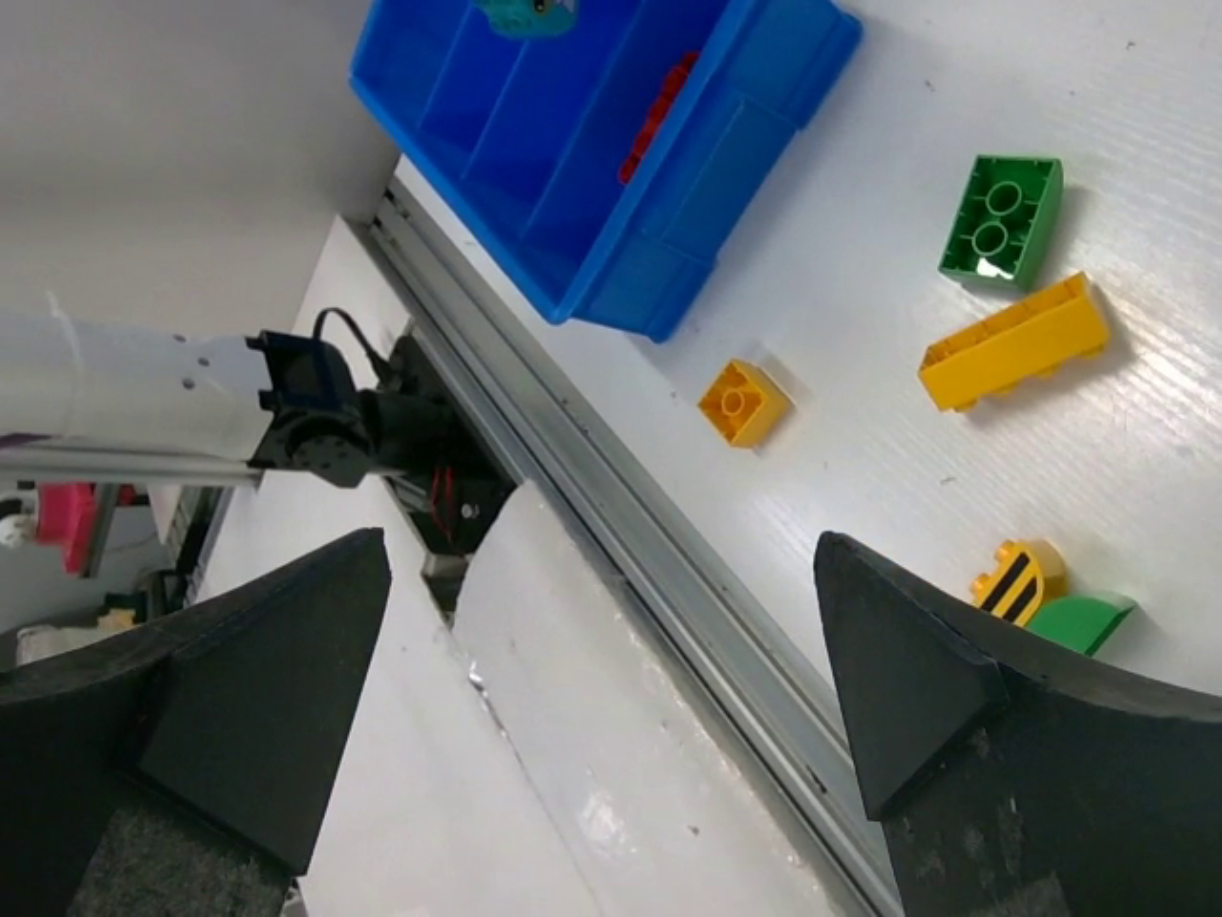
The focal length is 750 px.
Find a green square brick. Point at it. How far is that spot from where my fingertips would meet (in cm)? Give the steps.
Where the fingertips would meet: pixel (598, 549), depth ≈ 14.9 cm
Green square brick: pixel (999, 239), depth ≈ 30.0 cm
Forward = object depth - fingertip depth = 30.0 - 14.9 = 15.1 cm
Right of the fingertips ≈ 15.6 cm
Down from the fingertips ≈ -10.5 cm
Distance = √(forward² + right² + down²) = √(15.1² + 15.6² + (-10.5)²) = 24.1 cm
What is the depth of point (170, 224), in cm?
66.0
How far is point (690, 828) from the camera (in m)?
0.392
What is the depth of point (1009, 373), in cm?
27.8
